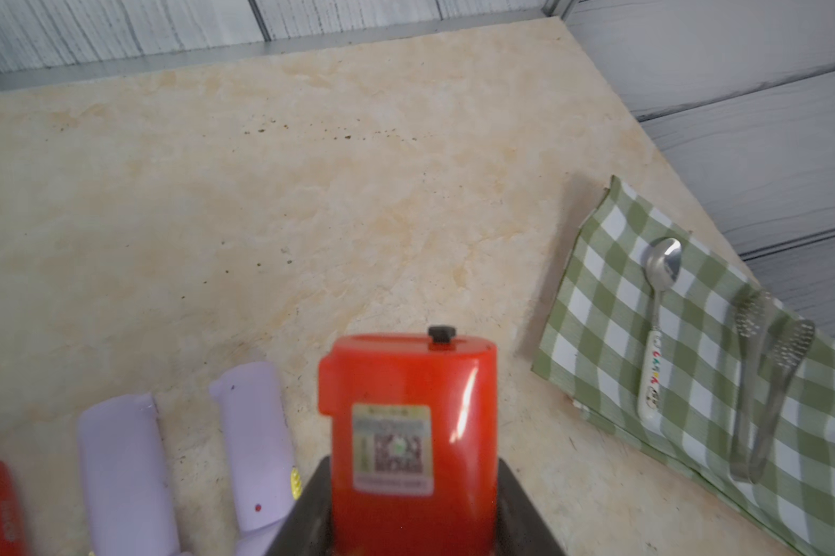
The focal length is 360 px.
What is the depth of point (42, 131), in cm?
27.4
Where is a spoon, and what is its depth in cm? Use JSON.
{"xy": [664, 254], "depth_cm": 34.8}
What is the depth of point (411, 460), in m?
0.065
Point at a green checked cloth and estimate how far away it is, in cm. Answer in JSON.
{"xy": [593, 339], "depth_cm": 31.2}
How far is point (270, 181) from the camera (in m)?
0.306
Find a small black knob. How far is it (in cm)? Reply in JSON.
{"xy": [440, 332], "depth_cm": 7.3}
